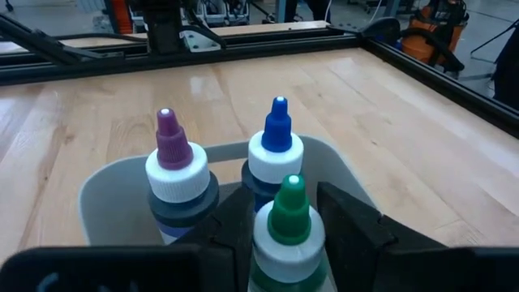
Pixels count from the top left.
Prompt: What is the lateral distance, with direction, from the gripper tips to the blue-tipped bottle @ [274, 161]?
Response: Left by 0.4 centimeters

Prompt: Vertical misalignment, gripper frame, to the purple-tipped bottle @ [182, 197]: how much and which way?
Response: Down by 0.5 centimeters

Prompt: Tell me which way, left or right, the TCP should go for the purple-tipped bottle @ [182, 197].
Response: Left

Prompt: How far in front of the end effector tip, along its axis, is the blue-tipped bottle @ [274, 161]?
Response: 1.5 centimeters

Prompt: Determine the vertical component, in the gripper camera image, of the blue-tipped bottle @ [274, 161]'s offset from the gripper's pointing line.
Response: Up by 0.7 centimeters

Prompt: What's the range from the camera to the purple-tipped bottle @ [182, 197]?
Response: 11.4 centimeters

